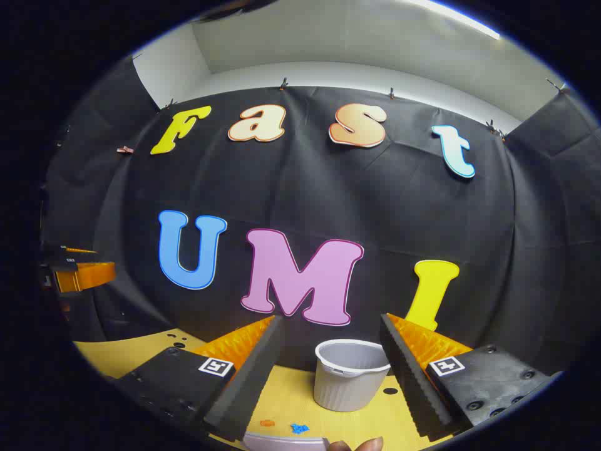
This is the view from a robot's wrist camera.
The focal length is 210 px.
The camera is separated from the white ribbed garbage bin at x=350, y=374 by 29.6 cm.
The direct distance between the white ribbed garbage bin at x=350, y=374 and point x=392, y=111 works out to 89.3 cm.
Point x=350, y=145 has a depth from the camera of 55.1 cm.
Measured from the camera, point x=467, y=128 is 51.0 cm away.
